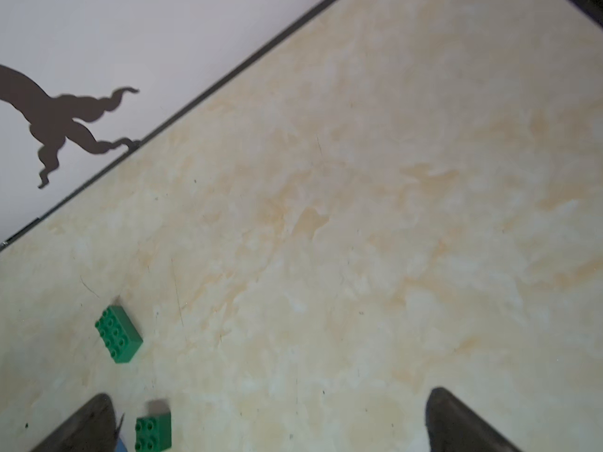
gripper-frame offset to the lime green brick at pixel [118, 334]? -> 187 millimetres left, then 189 millimetres down, then 227 millimetres forward
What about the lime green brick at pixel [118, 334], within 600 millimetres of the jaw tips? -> Yep
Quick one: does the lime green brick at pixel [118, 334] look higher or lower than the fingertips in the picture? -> Higher
